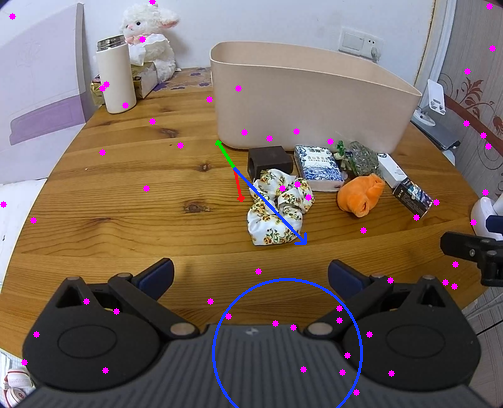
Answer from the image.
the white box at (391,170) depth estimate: 11 inches
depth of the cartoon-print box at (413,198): 9 inches
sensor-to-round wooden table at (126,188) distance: 10 inches
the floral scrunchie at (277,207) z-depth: 9 inches
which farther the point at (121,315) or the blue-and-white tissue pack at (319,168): the blue-and-white tissue pack at (319,168)
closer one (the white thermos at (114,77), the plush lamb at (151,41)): the white thermos
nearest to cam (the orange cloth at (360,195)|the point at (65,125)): the orange cloth at (360,195)
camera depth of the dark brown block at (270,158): 10 inches
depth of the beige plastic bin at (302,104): 9 inches
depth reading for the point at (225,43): 13 inches
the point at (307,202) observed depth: 9 inches
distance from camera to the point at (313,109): 10 inches
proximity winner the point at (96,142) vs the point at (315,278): the point at (315,278)
